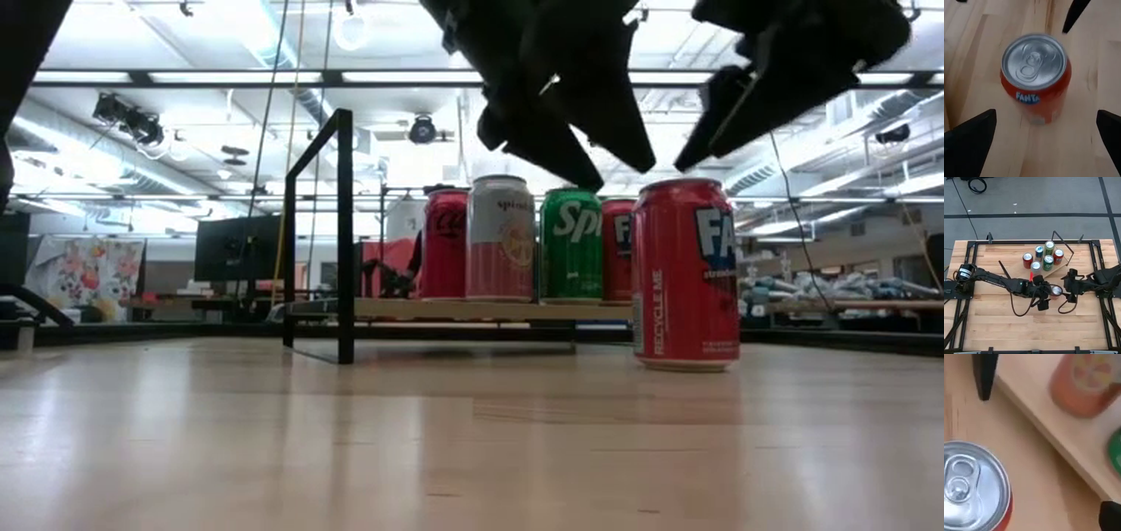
camera range to the can at column 956, row 498 (millimeters)	126
the surface at column 958, row 469 camera range (millimeters)	135
the surface at column 982, row 499 depth estimate (millimeters)	131
measured depth of the surface at column 1067, row 515 (millimeters)	279
